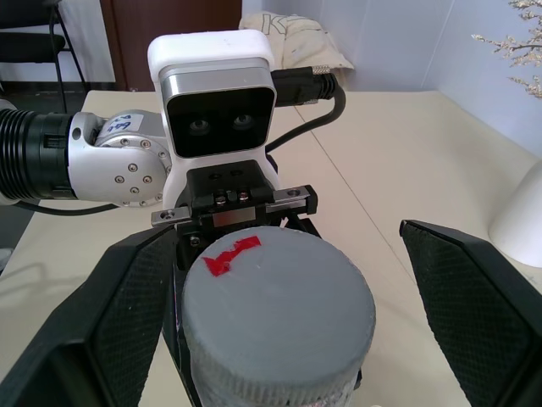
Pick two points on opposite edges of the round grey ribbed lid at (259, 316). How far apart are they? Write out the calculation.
Actual span ≈ 4.4 cm
Endpoints: (182, 316), (374, 316)
Span in pixels = 374 - 182 = 192 px
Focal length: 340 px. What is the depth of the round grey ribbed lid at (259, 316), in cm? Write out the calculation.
Distance = focal length × actual span / span in pixels = 340 × 4.4 / 192 = 7.8 cm
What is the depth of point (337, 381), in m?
0.066
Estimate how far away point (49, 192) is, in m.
0.206
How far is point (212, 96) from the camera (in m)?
0.121
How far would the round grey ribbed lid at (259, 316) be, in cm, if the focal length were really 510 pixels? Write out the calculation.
Distance = focal length × actual span / span in pixels = 510 × 4.4 / 192 = 11.7 cm
